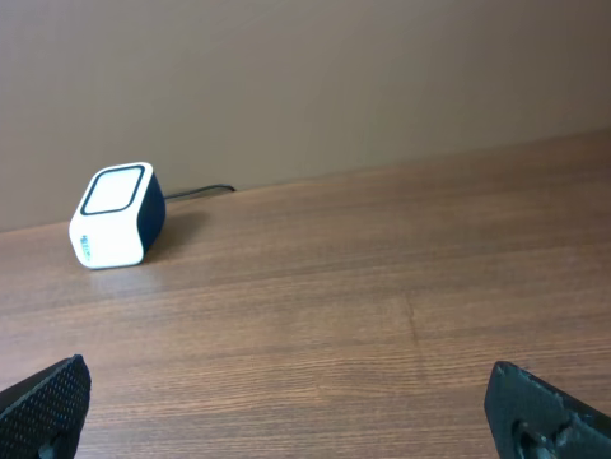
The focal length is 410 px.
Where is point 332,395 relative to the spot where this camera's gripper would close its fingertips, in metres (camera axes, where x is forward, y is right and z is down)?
(0.192, 0.023, 0.081)

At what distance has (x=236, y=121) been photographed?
57.6 centimetres

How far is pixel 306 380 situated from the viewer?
0.30 metres

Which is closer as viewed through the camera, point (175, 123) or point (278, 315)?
point (278, 315)

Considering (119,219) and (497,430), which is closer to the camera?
(497,430)

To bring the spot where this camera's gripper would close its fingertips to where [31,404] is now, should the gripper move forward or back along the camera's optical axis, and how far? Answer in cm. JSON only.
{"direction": "back", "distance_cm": 2.3}

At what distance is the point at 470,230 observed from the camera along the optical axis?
43.2 cm

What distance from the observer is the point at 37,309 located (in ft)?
1.46

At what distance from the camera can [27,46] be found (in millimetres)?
520

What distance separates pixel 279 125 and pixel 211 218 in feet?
0.53

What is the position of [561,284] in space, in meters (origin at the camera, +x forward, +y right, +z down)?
(0.343, 0.208, 0.045)

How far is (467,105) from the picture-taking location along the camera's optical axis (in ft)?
1.86

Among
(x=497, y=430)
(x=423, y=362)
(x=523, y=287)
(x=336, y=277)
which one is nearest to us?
(x=497, y=430)

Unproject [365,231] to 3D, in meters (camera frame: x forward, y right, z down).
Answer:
(0.465, 0.067, 0.002)

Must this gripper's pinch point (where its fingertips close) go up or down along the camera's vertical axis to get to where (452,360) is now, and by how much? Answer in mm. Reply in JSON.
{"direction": "down", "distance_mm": 58}

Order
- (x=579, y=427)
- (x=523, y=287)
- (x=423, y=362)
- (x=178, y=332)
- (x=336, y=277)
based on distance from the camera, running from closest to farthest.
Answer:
(x=579, y=427), (x=423, y=362), (x=523, y=287), (x=178, y=332), (x=336, y=277)

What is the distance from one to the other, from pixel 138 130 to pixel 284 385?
0.44m

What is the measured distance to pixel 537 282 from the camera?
1.144 ft

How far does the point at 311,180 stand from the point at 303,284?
249 millimetres

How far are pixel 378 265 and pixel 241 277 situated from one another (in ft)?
0.46

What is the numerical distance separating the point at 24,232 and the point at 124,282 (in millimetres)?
305

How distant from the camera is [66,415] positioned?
0.274 feet

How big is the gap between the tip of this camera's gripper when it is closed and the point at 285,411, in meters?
0.21

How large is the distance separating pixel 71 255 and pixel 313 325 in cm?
37.9

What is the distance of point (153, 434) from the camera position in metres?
0.28

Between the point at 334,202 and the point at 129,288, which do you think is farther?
the point at 334,202

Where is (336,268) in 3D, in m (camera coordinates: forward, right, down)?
(0.414, 0.031, 0.039)
